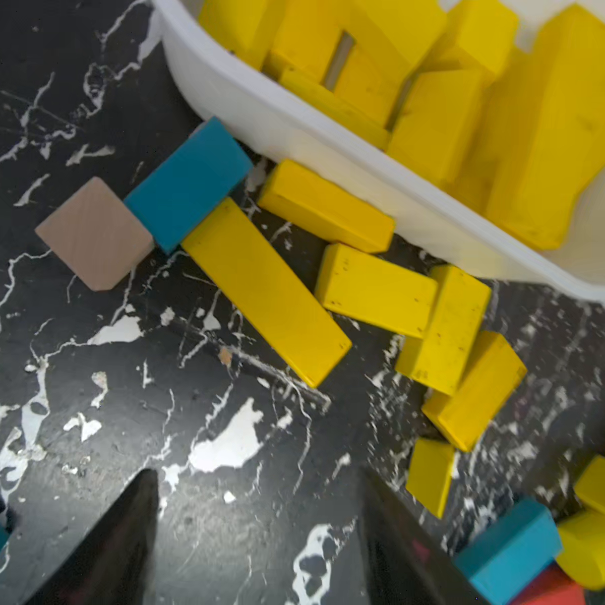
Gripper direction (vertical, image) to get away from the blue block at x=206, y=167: down.
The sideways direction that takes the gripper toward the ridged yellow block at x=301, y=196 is right.
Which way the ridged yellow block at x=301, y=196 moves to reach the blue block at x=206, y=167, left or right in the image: left.
